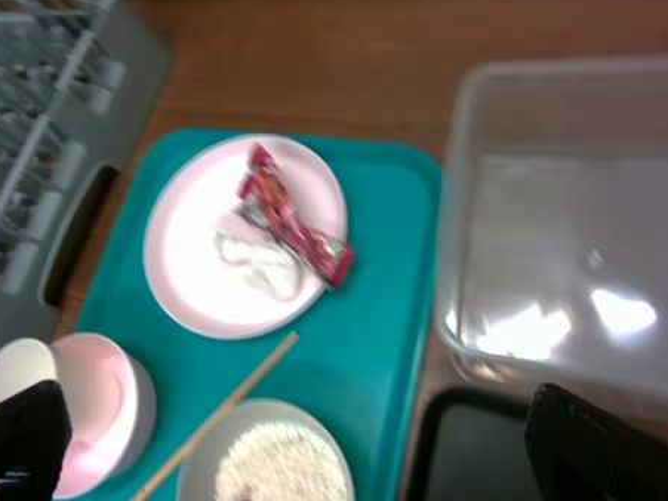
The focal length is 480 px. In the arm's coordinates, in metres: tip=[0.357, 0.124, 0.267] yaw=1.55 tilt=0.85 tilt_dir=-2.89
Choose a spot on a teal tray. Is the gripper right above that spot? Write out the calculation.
Teal tray: at (347, 374)
Going straight down, the gripper lands at: (406, 422)
Offset right in the image ≈ -0.042 m
Offset up in the image ≈ 0.034 m
Image right, in the arm's axes = (cos(yaw), sin(yaw)) = (cos(1.55), sin(1.55)) = (0.021, 1.000)
Image up, in the arm's axes = (-sin(yaw), cos(yaw)) = (-1.000, 0.021)
Move = offset right * image right + offset up * image up = -0.042 * (0.021, 1.000) + 0.034 * (-1.000, 0.021) = (-0.035, -0.041) m
Goal = tip + move = (0.357, 0.124) + (-0.035, -0.041) = (0.322, 0.083) m
Distance to move = sqrt((-0.035)^2 + (-0.041)^2) = 0.054 m
Lined up (within 0.02 m)? 0.054 >= 0.02, so no
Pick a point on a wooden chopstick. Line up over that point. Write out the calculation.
Wooden chopstick: at (271, 360)
Going straight down, the gripper lands at: (406, 422)
Offset right in the image ≈ -0.101 m
Offset up in the image ≈ 0.045 m
Image right, in the arm's axes = (cos(yaw), sin(yaw)) = (cos(1.55), sin(1.55)) = (0.021, 1.000)
Image up, in the arm's axes = (-sin(yaw), cos(yaw)) = (-1.000, 0.021)
Move = offset right * image right + offset up * image up = -0.101 * (0.021, 1.000) + 0.045 * (-1.000, 0.021) = (-0.047, -0.100) m
Goal = tip + move = (0.357, 0.124) + (-0.047, -0.100) = (0.310, 0.024) m
Distance to move = sqrt((-0.047)^2 + (-0.100)^2) = 0.110 m
Lined up to begin with (within 0.02 m)? 0.110 >= 0.02, so no
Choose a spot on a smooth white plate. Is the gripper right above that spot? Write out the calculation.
Smooth white plate: at (205, 294)
Going straight down, the gripper lands at: (406, 422)
Offset right in the image ≈ -0.164 m
Offset up in the image ≈ 0.103 m
Image right, in the arm's axes = (cos(yaw), sin(yaw)) = (cos(1.55), sin(1.55)) = (0.021, 1.000)
Image up, in the arm's axes = (-sin(yaw), cos(yaw)) = (-1.000, 0.021)
Move = offset right * image right + offset up * image up = -0.164 * (0.021, 1.000) + 0.103 * (-1.000, 0.021) = (-0.106, -0.162) m
Goal = tip + move = (0.357, 0.124) + (-0.106, -0.162) = (0.251, -0.038) m
Distance to move = sqrt((-0.106)^2 + (-0.162)^2) = 0.194 m
Lined up (within 0.02 m)? 0.194 >= 0.02, so no
